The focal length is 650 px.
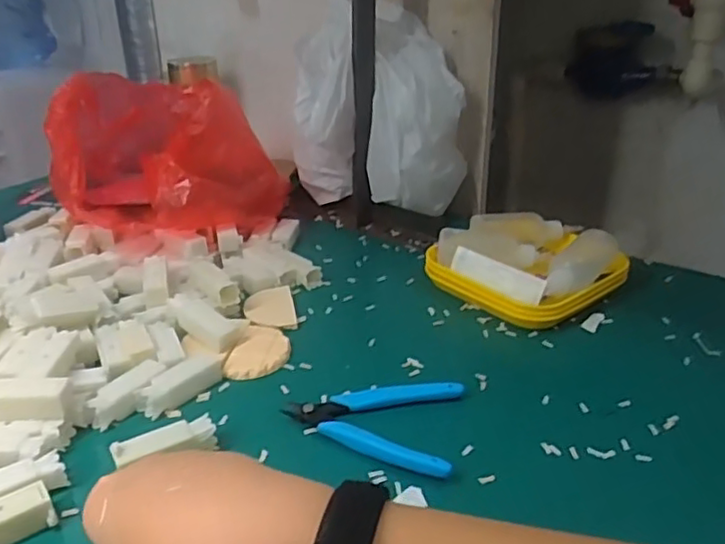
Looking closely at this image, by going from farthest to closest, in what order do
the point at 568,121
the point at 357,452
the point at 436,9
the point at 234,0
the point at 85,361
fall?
the point at 568,121
the point at 234,0
the point at 436,9
the point at 85,361
the point at 357,452

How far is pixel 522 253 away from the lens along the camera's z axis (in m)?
0.59

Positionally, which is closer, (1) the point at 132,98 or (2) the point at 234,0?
(1) the point at 132,98

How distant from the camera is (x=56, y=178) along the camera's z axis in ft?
2.16

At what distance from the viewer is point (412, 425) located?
0.43 metres

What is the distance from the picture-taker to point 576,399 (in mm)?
456

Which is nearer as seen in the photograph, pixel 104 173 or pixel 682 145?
pixel 104 173

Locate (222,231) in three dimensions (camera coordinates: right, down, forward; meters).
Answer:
(-0.139, -0.040, 0.648)

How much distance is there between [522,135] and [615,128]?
0.14 metres

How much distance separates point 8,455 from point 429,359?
290 mm

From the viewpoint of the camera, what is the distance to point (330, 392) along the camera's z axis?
1.544 feet

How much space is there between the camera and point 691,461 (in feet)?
1.32

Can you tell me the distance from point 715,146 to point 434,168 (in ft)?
1.67

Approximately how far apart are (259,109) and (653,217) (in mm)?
627

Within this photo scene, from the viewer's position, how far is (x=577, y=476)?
1.291 feet

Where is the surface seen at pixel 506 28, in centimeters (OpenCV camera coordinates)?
(22.5, -38.0, 102.0)

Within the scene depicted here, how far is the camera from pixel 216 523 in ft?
0.81

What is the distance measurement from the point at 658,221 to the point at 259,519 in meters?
0.94

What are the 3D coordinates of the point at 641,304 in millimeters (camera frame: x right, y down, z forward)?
(241, 28, 564)

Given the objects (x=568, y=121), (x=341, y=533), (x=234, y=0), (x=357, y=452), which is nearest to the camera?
(x=341, y=533)

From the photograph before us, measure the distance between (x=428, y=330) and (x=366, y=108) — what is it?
10.48 inches

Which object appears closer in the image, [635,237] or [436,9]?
[436,9]

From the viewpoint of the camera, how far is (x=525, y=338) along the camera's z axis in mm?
529
